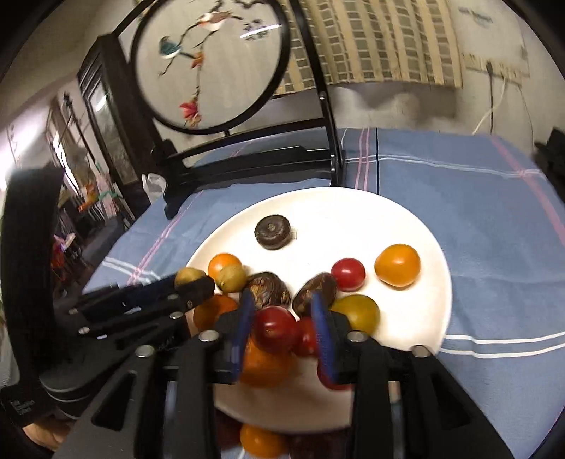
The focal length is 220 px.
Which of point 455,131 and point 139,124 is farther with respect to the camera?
point 139,124

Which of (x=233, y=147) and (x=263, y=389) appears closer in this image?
(x=263, y=389)

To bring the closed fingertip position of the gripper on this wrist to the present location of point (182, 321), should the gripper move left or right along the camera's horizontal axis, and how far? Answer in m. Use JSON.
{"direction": "left", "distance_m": 0.050}

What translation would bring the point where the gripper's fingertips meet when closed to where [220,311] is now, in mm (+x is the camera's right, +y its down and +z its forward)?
(-53, 22, 39)

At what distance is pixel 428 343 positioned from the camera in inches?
4.37

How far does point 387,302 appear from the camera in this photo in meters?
0.168

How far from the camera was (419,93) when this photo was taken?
2.043ft

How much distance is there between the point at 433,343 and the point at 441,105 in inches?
39.31

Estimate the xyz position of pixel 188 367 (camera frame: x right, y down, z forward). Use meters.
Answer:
(-0.031, 0.042, 0.058)

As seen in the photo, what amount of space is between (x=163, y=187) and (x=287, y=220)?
1088 millimetres

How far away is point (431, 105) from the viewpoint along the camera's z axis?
632 millimetres

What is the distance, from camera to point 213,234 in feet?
0.846

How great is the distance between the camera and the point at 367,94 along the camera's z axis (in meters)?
0.729

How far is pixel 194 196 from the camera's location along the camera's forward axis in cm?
44.2

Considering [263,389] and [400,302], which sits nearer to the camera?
[263,389]

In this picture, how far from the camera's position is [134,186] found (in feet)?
4.503

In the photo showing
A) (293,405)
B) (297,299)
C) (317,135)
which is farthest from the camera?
(317,135)

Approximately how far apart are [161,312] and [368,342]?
102 mm

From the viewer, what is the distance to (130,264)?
12.91 inches

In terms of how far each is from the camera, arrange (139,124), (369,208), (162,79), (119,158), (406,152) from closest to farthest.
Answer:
(369,208), (162,79), (406,152), (139,124), (119,158)

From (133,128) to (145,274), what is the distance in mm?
1383

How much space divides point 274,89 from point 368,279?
27.6 cm

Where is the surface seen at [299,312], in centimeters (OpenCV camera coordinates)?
(1.1, 5.4, 15.6)

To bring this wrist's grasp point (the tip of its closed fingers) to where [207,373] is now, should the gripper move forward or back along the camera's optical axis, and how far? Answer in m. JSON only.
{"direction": "back", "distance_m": 0.071}

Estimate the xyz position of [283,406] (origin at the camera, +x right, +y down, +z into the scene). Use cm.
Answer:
(-0.1, 11.5, 11.9)

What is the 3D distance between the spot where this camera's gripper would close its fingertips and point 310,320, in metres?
0.031

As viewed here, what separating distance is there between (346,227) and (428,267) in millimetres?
106
